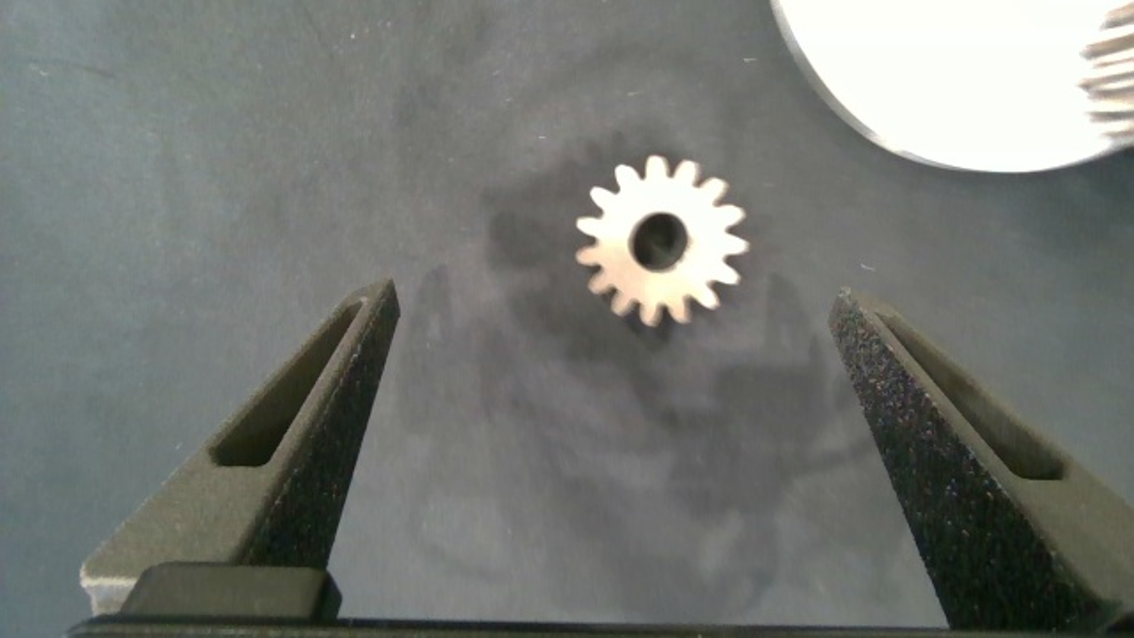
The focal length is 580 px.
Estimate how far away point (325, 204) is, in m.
0.16
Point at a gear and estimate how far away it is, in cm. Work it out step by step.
Position in the image: (660, 250)
Endpoints: (615, 290), (717, 180)
Size in the image = sqrt((717 - 615)^2 + (290 - 180)^2) = 150 px
Real size ≈ 3.7 cm
Distance from the camera = focal length * real size / size in the image = 580 * 3.7 / 150 = 14.3 cm
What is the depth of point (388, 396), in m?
0.18
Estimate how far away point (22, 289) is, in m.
0.17
